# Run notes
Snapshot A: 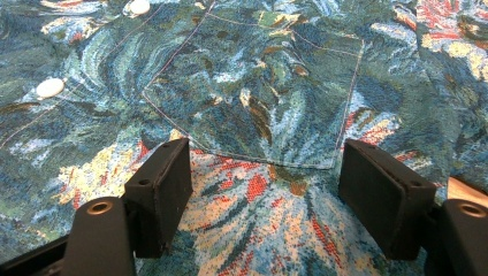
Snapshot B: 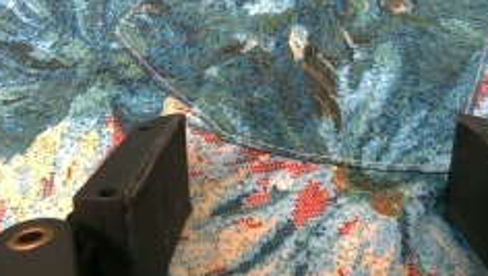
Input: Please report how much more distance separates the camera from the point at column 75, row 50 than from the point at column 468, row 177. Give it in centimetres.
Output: 7.7cm
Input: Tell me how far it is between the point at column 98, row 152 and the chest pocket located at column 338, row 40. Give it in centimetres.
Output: 8.1cm
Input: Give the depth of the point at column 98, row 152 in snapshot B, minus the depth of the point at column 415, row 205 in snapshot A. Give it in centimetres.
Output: 6.3cm
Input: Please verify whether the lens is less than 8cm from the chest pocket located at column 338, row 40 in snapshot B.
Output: no
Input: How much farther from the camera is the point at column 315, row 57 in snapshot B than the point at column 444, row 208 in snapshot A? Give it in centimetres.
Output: 7.9cm
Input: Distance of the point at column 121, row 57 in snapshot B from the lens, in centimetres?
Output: 16.0cm
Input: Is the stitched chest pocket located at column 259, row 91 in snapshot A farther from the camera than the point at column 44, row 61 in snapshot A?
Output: no
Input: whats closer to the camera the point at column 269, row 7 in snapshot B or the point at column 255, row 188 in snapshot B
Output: the point at column 255, row 188 in snapshot B
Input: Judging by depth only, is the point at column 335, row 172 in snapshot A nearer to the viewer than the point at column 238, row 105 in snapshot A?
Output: yes
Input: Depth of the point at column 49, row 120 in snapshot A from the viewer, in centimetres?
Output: 16.1cm
